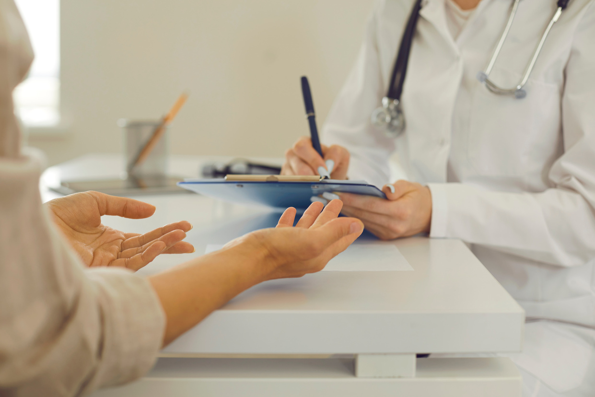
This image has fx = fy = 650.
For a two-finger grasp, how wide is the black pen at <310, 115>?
1.3 cm
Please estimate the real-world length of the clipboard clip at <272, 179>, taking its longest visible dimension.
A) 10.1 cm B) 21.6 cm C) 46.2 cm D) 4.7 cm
A) 10.1 cm
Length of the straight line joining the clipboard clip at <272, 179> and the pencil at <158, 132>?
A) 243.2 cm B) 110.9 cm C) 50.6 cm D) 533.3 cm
C) 50.6 cm
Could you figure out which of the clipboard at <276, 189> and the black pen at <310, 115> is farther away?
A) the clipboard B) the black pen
B) the black pen
